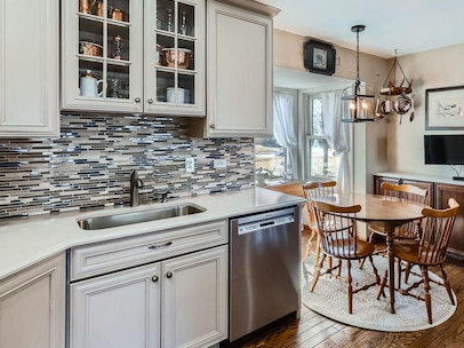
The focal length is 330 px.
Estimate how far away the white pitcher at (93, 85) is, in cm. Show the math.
Edge pixels: (90, 70), (90, 97)
True size: about 16.3 cm
Apparent size = 97 - 70 = 27 px
Depth = focal length * true size / apparent size = 330 * 16.3 / 27 = 199.2 cm
